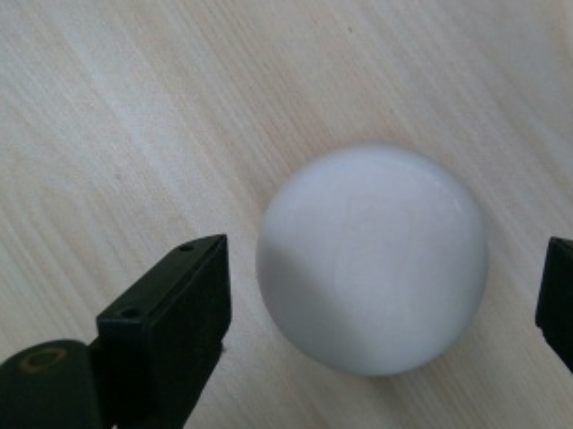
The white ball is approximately 6.1 cm in width.
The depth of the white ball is 10.9 cm.
